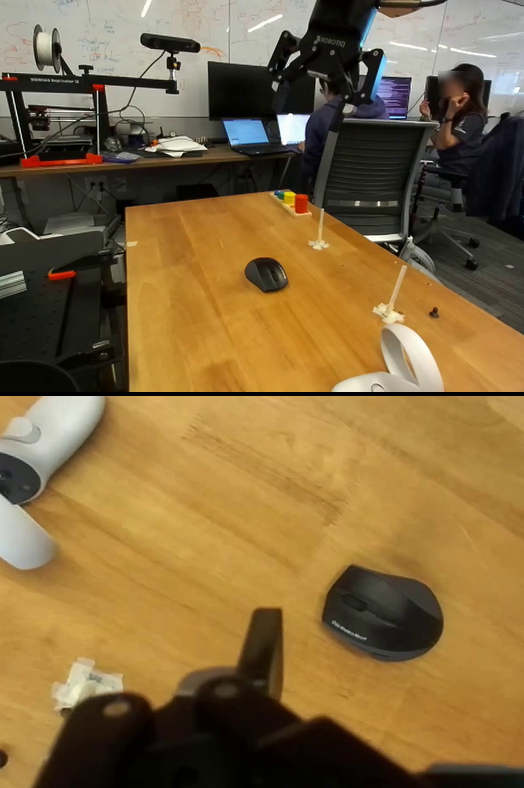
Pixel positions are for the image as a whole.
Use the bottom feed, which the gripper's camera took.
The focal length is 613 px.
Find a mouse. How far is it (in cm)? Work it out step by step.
Position in the image: (383, 614)
Edge pixels: (324, 601), (443, 630)
Apparent size = sqrt((443 - 324)**2 + (630 - 601)**2) = 122 px
Real size ~ 10.0 cm
Depth = focal length * real size / apparent size = 613 * 10.0 / 122 = 50.2 cm
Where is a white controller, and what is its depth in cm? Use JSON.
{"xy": [11, 467], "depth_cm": 40.1}
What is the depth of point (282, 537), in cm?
48.6
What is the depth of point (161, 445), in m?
0.459
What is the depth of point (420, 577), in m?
0.514
